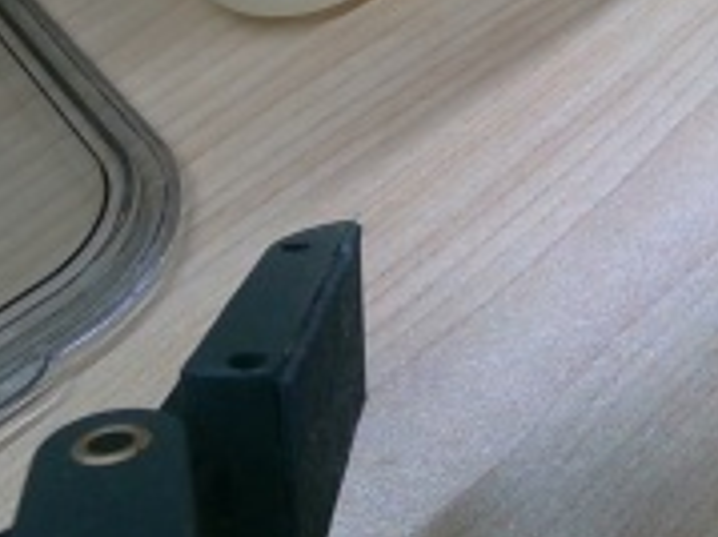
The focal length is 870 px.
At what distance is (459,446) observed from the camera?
126 millimetres

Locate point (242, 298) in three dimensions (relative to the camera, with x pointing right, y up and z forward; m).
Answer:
(-0.011, -0.003, 0.087)

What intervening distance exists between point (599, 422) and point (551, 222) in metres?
0.037

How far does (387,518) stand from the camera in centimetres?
12.3

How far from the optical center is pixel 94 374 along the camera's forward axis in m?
0.150

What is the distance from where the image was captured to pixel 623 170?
5.80 inches

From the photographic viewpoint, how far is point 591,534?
0.114 m

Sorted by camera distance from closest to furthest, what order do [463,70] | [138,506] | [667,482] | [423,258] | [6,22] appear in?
1. [138,506]
2. [667,482]
3. [423,258]
4. [463,70]
5. [6,22]

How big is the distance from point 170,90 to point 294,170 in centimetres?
3.9

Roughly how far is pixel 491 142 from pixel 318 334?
0.279 ft

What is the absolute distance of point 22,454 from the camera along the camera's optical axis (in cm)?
14.4

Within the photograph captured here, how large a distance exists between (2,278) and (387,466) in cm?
8.1

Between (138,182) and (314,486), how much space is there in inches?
3.90

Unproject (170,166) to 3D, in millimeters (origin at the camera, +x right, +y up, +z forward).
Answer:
(-35, 20, 171)

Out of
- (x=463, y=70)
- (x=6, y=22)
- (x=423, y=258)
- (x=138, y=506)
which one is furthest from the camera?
(x=6, y=22)

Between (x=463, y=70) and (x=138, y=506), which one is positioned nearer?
(x=138, y=506)

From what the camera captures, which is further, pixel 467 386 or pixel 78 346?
pixel 78 346

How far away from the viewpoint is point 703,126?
0.148 metres

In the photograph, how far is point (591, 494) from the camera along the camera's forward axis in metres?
0.117

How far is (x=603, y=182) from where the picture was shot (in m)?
0.147

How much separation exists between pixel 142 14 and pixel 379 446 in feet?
0.406

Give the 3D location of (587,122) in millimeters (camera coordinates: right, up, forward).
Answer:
(42, 27, 156)

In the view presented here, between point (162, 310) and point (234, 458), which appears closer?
point (234, 458)
